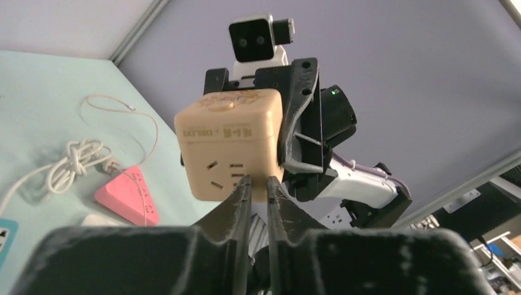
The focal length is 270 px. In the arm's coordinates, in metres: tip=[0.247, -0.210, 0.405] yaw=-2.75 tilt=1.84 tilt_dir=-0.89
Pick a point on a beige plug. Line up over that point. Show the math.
Beige plug: pixel (228, 125)
Going straight down, the gripper lands: below the image
Error right in the image ≈ -0.033 m
Error up in the image ≈ 0.010 m
Image right, in the arm's axes = (cos(yaw), sin(yaw)) = (cos(-2.75), sin(-2.75)) = (-0.924, -0.382)
Image up, in the arm's axes = (-sin(yaw), cos(yaw)) = (0.382, -0.924)
Move = error right × image right + error up × image up = -0.033 × (-0.924, -0.382) + 0.010 × (0.382, -0.924) = (0.034, 0.003) m
New position = tip + move = (0.247, -0.210) + (0.034, 0.003) = (0.281, -0.207) m
Distance to move = √(0.034² + 0.003²) = 0.034 m
Already lined up (within 0.02 m)? 0.034 ≥ 0.02, so no
